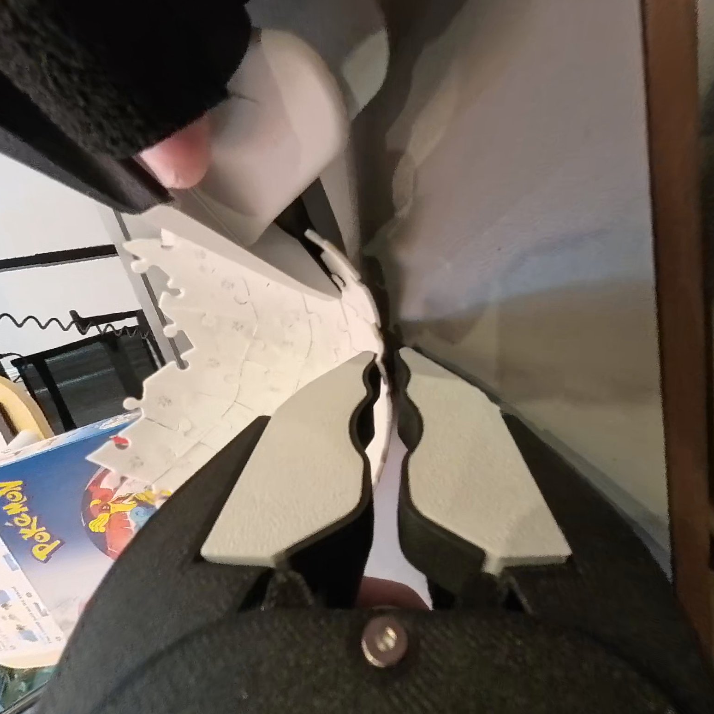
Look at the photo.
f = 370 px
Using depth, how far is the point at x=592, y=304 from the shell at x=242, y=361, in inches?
6.0 in
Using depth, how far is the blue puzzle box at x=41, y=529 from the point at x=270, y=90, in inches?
15.1 in
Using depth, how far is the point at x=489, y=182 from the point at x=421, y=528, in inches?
3.2 in
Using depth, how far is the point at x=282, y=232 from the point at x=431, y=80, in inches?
2.3 in
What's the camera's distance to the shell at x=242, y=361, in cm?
18.6 cm
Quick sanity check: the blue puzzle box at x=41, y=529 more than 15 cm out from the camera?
yep
